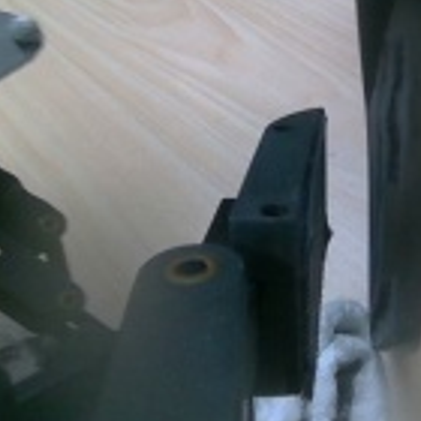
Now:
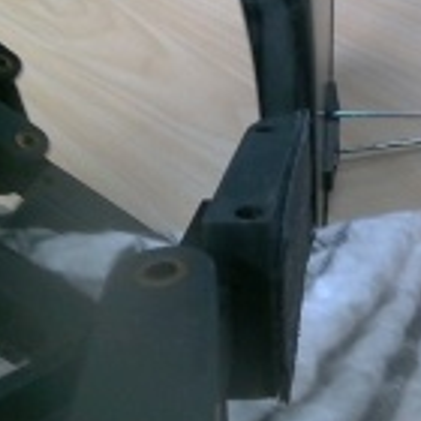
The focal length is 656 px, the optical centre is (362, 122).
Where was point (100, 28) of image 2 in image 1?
[173, 16]
